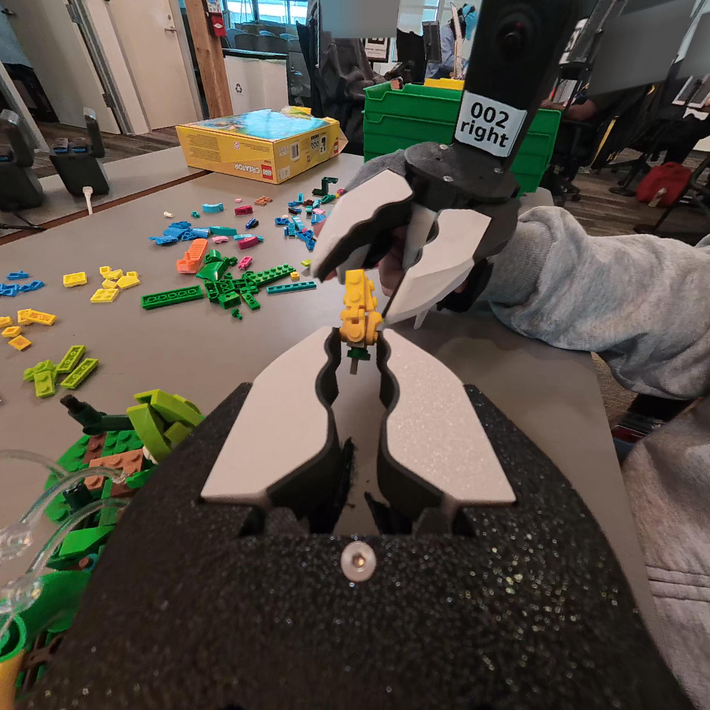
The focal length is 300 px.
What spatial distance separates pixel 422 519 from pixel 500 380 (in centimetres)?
19.6

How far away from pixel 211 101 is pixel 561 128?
322.2 cm

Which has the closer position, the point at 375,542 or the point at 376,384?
the point at 375,542

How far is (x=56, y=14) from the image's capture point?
9.408 feet

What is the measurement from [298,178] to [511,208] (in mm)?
476

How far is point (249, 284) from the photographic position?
28.6 cm

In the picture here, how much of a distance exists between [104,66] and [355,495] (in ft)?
16.29

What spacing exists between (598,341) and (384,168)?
226 millimetres

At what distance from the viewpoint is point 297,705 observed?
0.120ft

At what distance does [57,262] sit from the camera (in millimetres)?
298

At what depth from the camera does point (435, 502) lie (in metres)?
0.06

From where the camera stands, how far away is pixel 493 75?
16.2 cm

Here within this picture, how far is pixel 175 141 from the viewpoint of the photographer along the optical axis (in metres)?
3.36

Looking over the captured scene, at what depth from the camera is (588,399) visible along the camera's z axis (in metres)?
0.22

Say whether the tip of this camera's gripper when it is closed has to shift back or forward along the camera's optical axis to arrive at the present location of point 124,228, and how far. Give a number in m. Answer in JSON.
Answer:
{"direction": "forward", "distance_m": 0.215}

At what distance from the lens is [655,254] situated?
0.25m

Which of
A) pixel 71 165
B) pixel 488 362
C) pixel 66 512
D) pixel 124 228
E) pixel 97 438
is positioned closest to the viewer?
pixel 66 512

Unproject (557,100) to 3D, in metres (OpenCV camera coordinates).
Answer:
(1.845, -2.325, 2.720)

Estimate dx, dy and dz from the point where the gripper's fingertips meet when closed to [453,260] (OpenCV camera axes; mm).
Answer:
(48, -37, 2)

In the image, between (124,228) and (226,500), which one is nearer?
(226,500)

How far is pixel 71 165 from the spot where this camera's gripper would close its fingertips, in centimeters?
50.8

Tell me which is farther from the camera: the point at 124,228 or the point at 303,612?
the point at 124,228

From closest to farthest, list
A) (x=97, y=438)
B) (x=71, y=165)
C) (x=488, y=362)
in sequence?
(x=97, y=438) → (x=488, y=362) → (x=71, y=165)

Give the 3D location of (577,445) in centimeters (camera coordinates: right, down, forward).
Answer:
(14.4, 5.8, 19.2)

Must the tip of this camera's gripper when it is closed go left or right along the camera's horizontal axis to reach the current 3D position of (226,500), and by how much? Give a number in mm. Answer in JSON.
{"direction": "left", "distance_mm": 27}

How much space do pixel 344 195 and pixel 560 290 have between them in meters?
0.20

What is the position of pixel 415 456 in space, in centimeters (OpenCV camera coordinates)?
(1.4, 2.4, 7.1)
